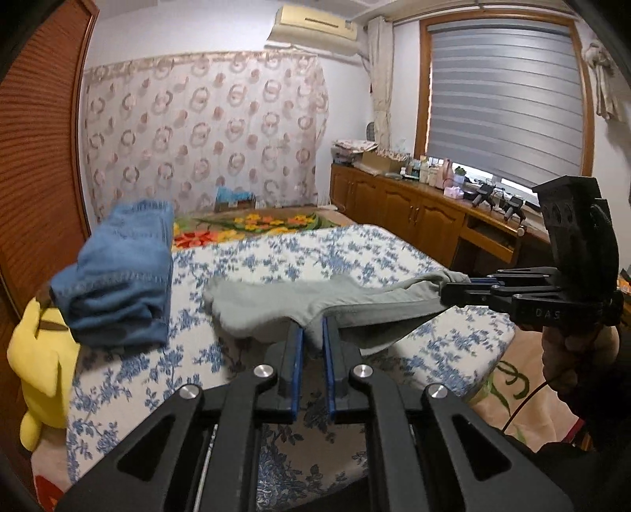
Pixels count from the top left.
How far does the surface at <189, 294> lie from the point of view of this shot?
345 mm

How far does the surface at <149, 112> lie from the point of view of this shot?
1354 mm

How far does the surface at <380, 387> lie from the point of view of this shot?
69 mm

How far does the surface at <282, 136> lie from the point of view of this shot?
1994 mm

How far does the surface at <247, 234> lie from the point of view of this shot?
1234 mm

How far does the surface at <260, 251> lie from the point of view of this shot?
486 mm

